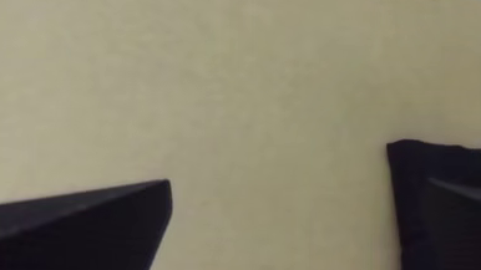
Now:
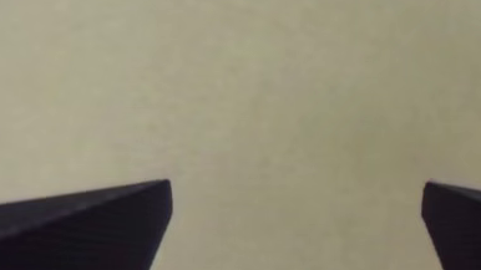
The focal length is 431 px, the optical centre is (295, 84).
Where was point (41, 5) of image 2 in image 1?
out of view
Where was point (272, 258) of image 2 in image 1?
out of view
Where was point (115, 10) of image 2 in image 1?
[36, 71]
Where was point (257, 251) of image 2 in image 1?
out of view
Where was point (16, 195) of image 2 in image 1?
out of view
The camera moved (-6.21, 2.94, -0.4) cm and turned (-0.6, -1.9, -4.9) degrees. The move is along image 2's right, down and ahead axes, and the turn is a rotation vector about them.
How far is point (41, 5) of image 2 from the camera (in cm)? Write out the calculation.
Match in image 1: out of view, so can't triangulate
Depth ≈ 33.2 cm
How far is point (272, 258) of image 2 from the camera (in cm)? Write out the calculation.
Match in image 1: out of view, so can't triangulate
Depth ≈ 29.5 cm
